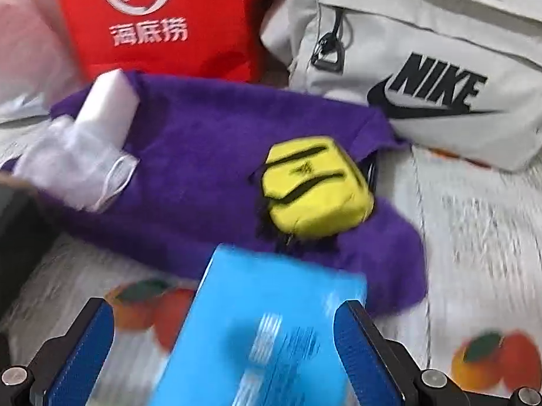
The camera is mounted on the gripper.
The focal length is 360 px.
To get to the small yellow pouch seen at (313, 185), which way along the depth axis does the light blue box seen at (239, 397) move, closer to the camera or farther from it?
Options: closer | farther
farther
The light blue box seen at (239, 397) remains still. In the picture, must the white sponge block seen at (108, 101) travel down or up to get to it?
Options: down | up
down
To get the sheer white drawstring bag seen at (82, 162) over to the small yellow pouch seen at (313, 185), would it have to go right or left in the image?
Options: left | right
right
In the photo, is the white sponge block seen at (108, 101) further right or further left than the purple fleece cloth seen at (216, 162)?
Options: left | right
left
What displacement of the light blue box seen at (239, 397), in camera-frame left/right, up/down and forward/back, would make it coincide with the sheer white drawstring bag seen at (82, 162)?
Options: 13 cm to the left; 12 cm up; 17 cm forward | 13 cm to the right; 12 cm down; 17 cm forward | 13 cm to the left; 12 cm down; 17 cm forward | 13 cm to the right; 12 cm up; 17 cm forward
13 cm to the left; 12 cm up; 17 cm forward
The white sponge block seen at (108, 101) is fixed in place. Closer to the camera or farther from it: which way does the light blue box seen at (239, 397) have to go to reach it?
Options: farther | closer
farther
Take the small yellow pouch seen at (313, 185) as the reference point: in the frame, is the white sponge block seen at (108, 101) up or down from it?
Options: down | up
up
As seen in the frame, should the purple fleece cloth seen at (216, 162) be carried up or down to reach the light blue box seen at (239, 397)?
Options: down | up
down
